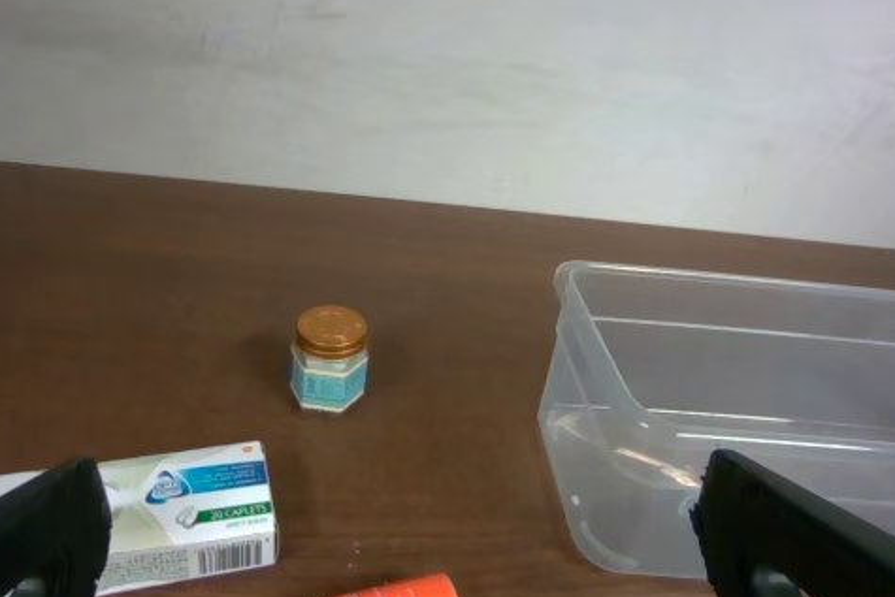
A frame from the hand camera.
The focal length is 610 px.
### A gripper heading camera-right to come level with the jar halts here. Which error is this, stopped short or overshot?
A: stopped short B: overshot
B: overshot

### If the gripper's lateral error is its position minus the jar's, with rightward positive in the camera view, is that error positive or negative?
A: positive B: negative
A: positive

